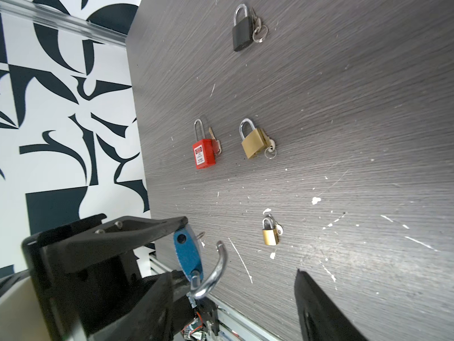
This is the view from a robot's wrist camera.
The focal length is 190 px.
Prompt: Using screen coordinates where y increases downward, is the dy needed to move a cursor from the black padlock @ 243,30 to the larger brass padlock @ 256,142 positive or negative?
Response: Positive

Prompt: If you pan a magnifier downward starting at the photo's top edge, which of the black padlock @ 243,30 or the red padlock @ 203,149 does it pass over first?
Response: The black padlock

